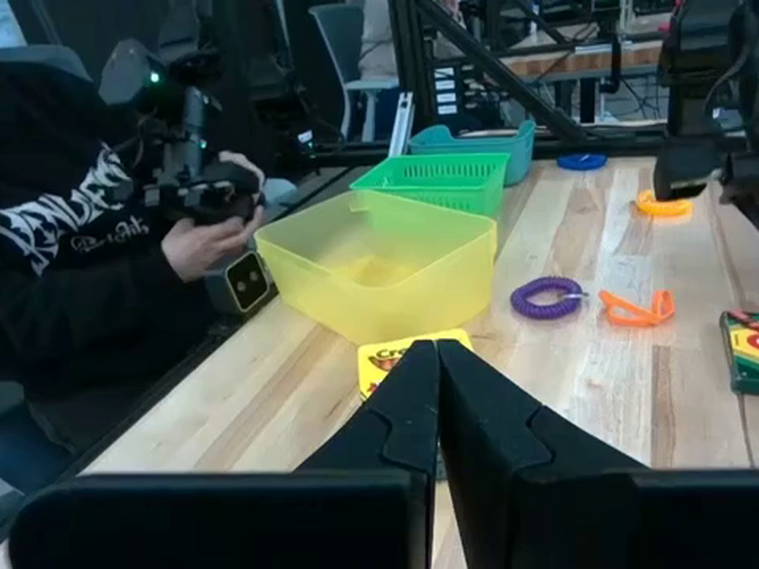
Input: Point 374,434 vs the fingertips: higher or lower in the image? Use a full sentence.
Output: In the image, point 374,434 appears lower than the fingertips.
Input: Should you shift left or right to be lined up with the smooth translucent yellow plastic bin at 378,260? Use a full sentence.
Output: Horizontally, the smooth translucent yellow plastic bin at 378,260 is offset from the gripper to the left.
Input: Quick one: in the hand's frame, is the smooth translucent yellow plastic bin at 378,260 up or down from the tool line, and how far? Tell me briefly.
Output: You'd move 4.0 in down.
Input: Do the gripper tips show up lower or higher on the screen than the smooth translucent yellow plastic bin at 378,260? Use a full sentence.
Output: The gripper tips are lower in the frame.
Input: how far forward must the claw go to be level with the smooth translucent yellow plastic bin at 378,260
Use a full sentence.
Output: The approach depth from the fingertips to the smooth translucent yellow plastic bin at 378,260 is about 15.3 in.
